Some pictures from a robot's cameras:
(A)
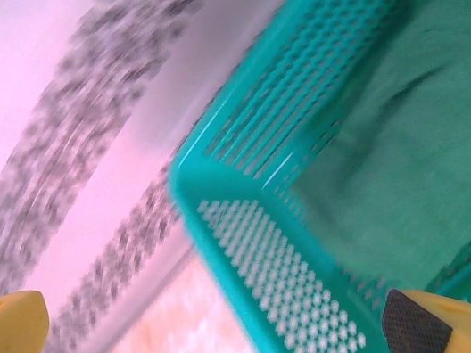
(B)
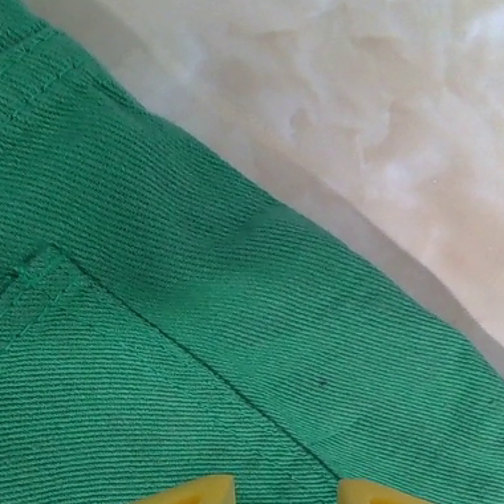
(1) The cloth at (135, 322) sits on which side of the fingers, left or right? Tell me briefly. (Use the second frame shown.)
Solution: From what I can see, left.
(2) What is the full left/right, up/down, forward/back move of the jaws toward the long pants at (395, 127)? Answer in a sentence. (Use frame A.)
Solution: That's 4.3 inches to the right, 0.2 inches up and 5.3 inches forward.
